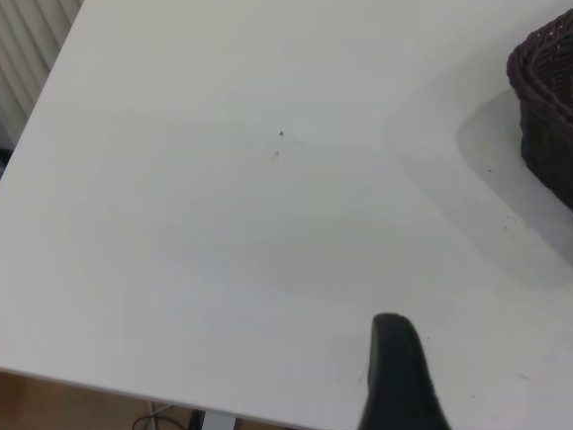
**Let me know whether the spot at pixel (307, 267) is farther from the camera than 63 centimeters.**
Nope

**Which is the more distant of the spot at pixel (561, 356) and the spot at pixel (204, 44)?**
The spot at pixel (204, 44)

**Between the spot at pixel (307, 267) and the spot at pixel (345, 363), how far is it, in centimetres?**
Around 7.6 centimeters

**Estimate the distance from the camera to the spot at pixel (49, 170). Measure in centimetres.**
Around 49.1 centimeters

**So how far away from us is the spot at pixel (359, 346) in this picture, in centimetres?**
Around 42.8 centimeters

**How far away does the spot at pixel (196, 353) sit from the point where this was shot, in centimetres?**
Around 42.4 centimeters

